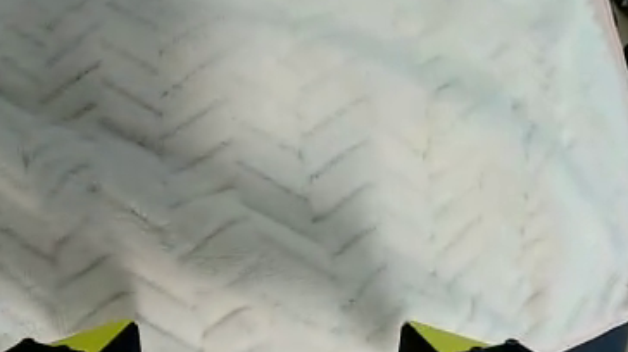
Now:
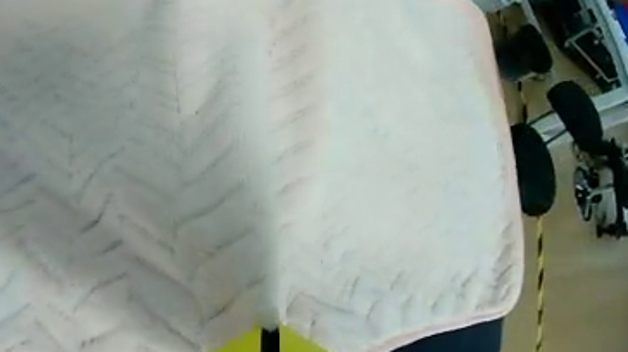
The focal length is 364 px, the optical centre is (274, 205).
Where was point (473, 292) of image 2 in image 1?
[610, 294]
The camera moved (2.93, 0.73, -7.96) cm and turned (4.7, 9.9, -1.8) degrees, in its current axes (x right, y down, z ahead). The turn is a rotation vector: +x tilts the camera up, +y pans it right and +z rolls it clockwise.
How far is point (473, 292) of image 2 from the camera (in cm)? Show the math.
In image 1: (610, 294)
Lens distortion: too large to triangulate
Estimated depth ≈ 26.6 cm
